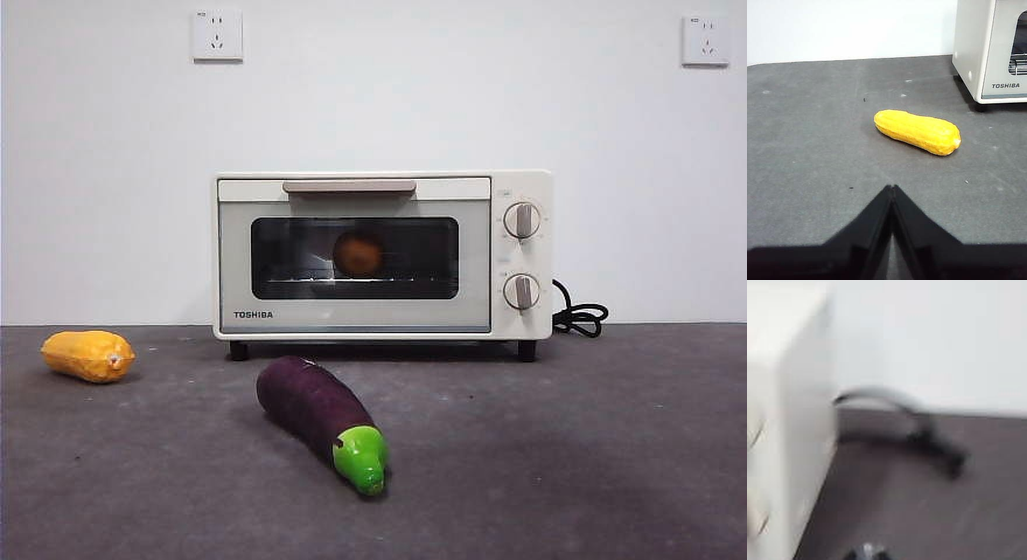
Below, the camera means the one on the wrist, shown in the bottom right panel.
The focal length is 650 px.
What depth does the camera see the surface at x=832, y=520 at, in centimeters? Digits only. 59.9
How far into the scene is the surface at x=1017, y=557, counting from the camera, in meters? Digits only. 0.563
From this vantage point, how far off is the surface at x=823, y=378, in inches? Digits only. 22.4
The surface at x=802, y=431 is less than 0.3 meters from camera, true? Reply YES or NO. NO
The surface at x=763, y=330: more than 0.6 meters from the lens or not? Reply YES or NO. NO
